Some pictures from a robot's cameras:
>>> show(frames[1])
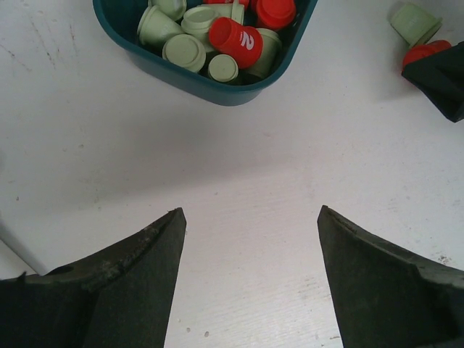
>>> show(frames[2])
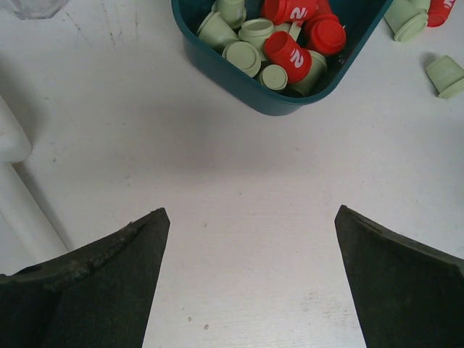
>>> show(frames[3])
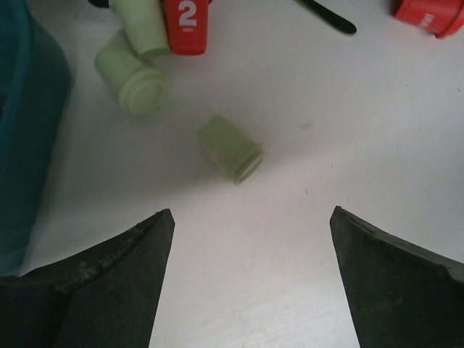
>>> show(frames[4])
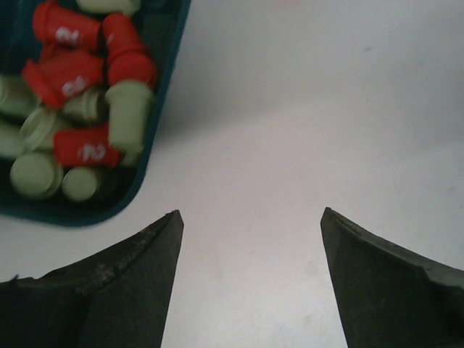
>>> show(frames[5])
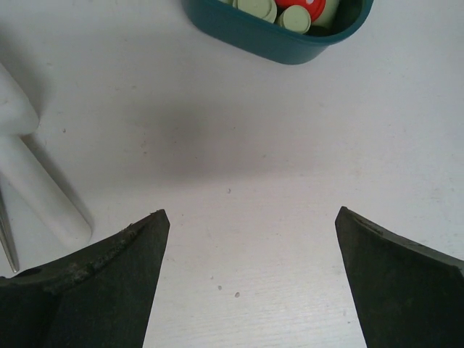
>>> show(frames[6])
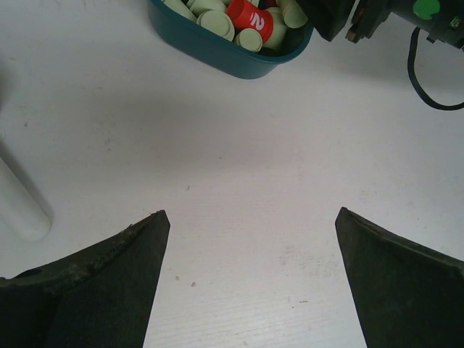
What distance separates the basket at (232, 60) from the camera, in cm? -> about 26.4 centimeters
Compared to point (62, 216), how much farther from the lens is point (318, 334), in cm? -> about 6.0 centimeters
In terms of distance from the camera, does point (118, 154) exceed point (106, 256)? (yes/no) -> yes
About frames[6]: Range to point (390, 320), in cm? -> about 9.0 centimeters
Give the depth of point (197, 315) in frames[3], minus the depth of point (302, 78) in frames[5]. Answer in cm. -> -6.1 centimeters
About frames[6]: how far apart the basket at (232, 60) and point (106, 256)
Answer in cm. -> about 22.8 centimeters
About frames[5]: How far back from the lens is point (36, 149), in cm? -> about 23.3 centimeters
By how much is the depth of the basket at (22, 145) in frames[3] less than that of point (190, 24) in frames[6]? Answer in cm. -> 8.0 centimeters
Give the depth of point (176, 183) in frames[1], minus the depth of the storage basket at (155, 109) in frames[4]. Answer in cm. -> 7.1 centimeters
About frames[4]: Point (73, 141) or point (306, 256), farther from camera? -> point (306, 256)
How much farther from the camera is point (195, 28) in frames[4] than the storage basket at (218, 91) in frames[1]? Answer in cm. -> 4.0 centimeters
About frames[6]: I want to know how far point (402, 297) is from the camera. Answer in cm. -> about 8.5 centimeters
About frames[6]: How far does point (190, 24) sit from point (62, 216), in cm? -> about 19.6 centimeters
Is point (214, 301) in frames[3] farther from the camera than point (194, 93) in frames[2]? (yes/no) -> no
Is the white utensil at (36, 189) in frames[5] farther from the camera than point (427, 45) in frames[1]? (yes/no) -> no
